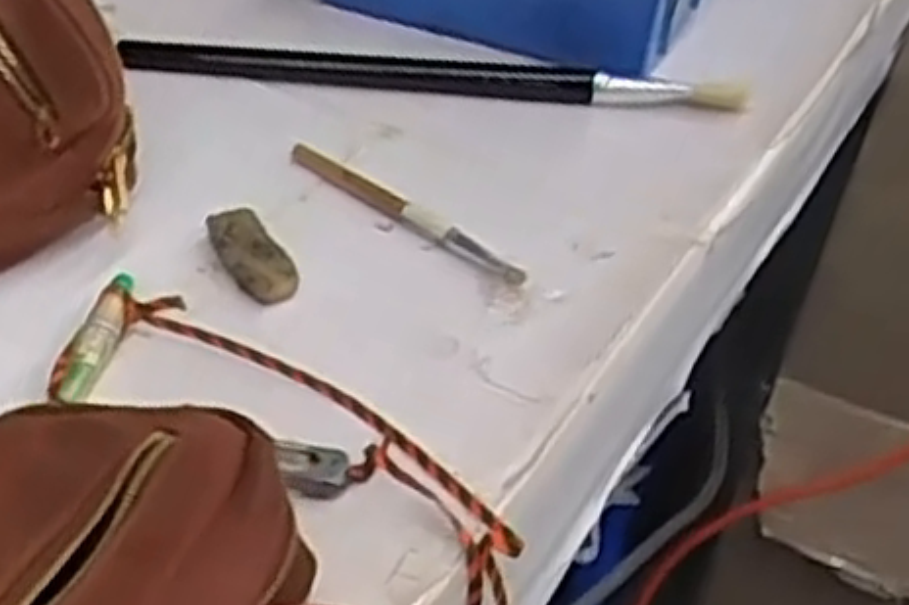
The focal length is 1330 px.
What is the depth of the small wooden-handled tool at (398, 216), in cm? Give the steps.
Opposite edges: (292, 150), (527, 281)
True span parallel to the image plane ~ 11.2 cm
Span in the image = sqrt((527 - 292)**2 + (281 - 150)**2) = 269 px
Depth = focal length * true span / span in the image = 1330 * 11.2 / 269 = 55.4 cm
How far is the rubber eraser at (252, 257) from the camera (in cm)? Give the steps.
Opposite edges: (215, 213), (287, 301)
True span parallel to the image plane ~ 4.5 cm
Span in the image = sqrt((287 - 215)**2 + (301 - 213)**2) = 114 px
Depth = focal length * true span / span in the image = 1330 * 4.5 / 114 = 52.5 cm
